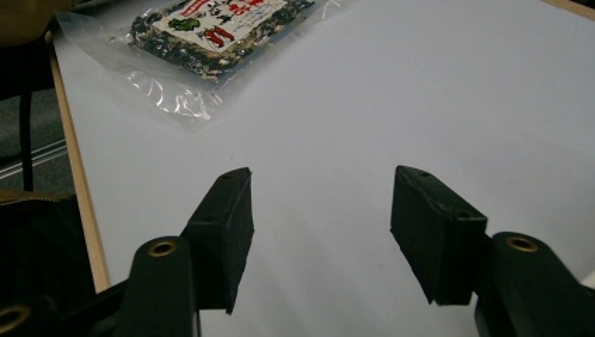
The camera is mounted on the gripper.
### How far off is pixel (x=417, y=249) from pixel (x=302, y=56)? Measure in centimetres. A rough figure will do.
Straight line: 27 cm.

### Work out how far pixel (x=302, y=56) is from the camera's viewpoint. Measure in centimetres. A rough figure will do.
It's 31 cm away.

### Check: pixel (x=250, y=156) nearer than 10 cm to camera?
No

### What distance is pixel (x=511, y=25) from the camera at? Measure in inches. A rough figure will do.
The depth is 13 in.

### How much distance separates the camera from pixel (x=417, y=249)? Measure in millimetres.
84 mm, roughly.

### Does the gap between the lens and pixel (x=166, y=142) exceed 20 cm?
Yes

